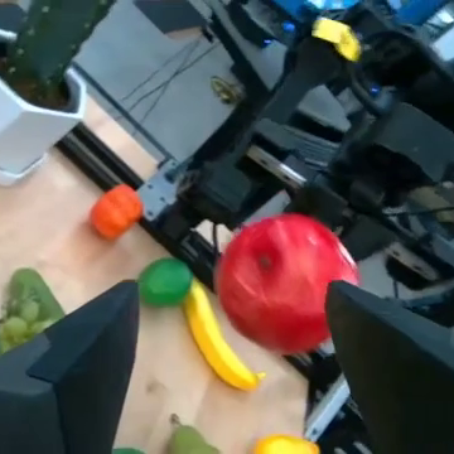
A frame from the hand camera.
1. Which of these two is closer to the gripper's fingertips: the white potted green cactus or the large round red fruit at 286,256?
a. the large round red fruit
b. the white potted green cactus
a
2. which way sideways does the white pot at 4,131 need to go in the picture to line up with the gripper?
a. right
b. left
a
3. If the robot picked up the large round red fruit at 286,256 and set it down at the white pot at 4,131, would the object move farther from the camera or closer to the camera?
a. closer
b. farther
b
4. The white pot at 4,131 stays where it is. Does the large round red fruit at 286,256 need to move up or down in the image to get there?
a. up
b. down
a
